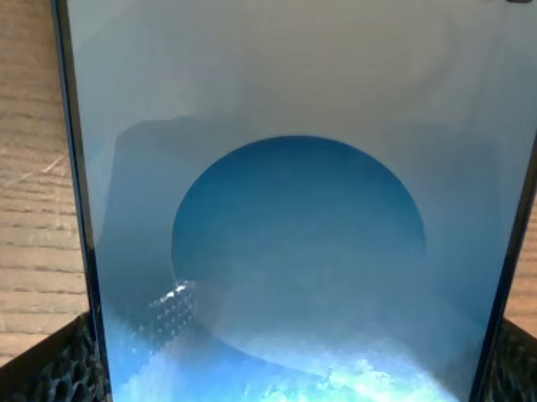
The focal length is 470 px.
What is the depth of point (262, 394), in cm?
9.0
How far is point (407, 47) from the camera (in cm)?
6.9
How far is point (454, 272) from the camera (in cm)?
8.1
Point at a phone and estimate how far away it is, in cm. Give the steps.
Position in the image: (314, 77)
Opposite edges: (75, 185), (534, 185)
Size in the image = 534 - 75 = 459 px
Real size ~ 7.6 cm
Distance from the camera = focal length * real size / size in the image = 470 * 7.6 / 459 = 7.8 cm
